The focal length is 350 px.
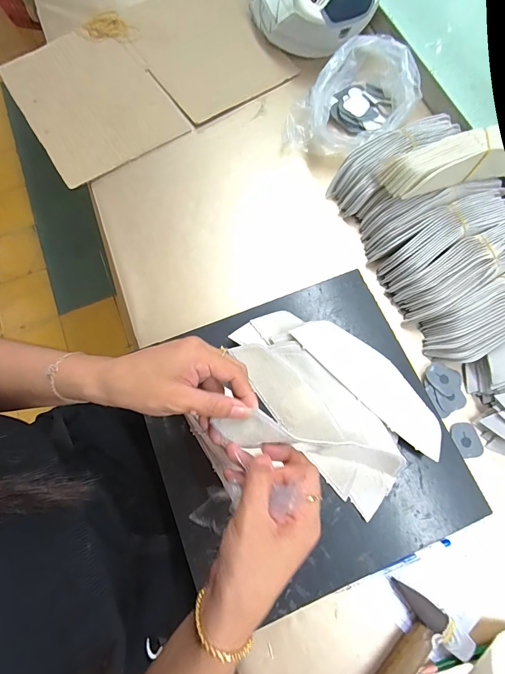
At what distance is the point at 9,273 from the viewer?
124.9 cm

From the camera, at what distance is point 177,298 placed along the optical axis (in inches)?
17.89

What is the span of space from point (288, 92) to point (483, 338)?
0.469m

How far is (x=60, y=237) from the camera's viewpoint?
1126mm

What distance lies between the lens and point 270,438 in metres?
0.283

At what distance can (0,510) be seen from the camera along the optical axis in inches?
7.63

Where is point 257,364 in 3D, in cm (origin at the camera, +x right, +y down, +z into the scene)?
(0.6, 3.0, 38.8)

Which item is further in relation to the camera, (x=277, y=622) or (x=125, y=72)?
(x=125, y=72)

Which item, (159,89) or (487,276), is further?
(159,89)

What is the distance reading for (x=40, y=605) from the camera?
0.625 feet

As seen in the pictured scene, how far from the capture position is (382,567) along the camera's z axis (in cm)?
34.8

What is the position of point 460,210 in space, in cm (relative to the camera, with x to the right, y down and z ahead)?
(25.3, -15.4, 42.4)

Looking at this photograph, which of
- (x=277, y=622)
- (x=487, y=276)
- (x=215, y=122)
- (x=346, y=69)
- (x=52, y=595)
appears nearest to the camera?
(x=52, y=595)

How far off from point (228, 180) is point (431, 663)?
608 millimetres

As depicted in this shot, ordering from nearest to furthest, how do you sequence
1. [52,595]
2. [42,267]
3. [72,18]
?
[52,595] < [72,18] < [42,267]

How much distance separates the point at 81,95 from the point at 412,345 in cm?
62.6

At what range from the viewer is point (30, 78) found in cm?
56.0

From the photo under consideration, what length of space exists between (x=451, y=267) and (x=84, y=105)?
1.939 feet

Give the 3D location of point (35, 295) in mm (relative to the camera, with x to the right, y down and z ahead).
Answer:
(-775, -148, 1245)

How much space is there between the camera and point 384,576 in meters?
0.355

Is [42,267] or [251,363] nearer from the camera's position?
[251,363]

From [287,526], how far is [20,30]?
2379 millimetres

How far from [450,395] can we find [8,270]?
142.5cm
